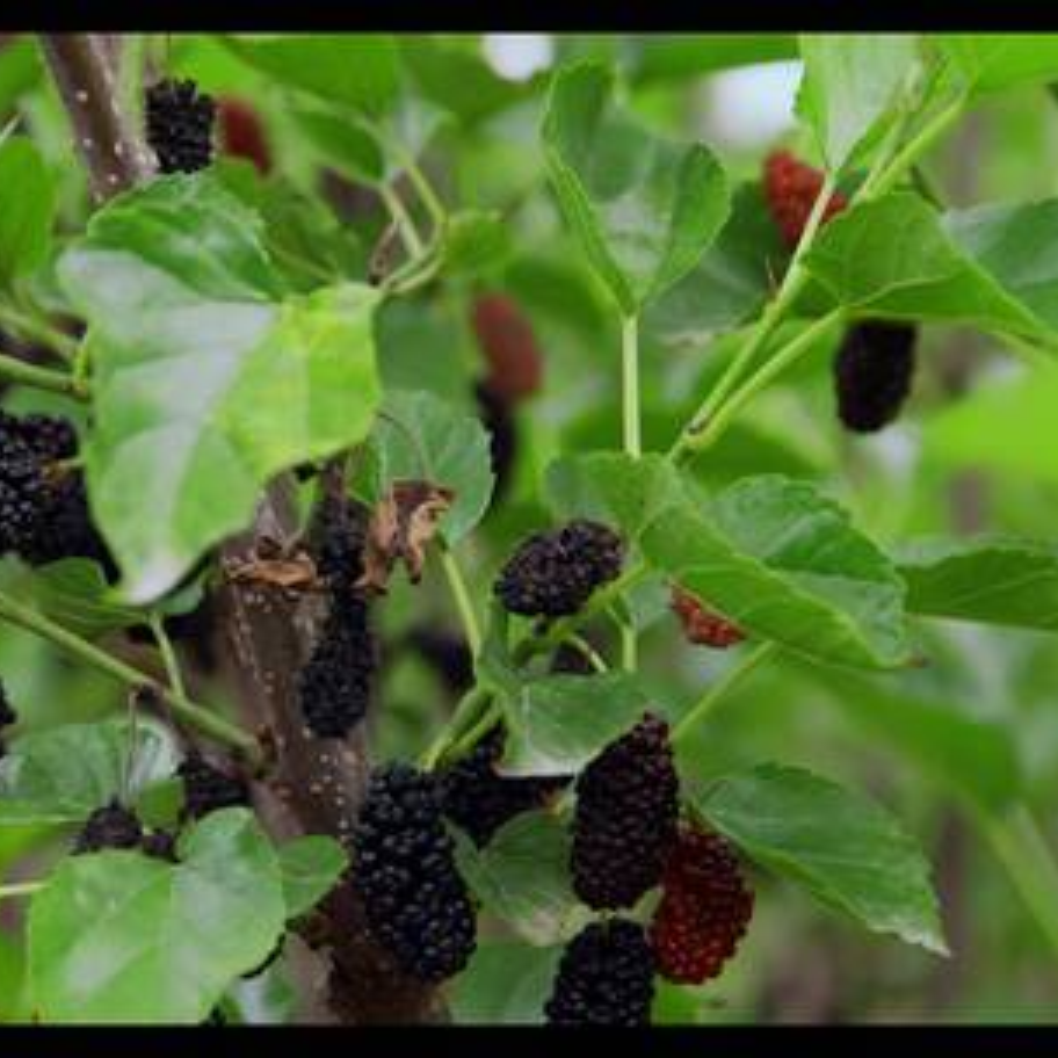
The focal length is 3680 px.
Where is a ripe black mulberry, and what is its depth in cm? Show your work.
Location: (412, 875)
Endpoints: (384, 767), (440, 979)
Span in pixels = √((440 − 384)² + (979 − 767)²) = 219 px
True span ≈ 2.6 cm
Distance = focal length × true span / span in pixels = 3680 × 2.6 / 219 = 43.7 cm
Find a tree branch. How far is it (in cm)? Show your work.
Location: (259, 635)
Endpoints: (78, 36), (377, 1017)
Span in pixels = √((377 − 78)² + (1017 − 36)²) = 1026 px
True span ≈ 13.0 cm
Distance = focal length × true span / span in pixels = 3680 × 13.0 / 1026 = 46.6 cm
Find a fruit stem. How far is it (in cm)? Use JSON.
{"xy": [81, 649], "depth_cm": 45.6}
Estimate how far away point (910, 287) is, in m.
0.430
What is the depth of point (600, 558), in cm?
43.4
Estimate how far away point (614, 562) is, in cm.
43.6
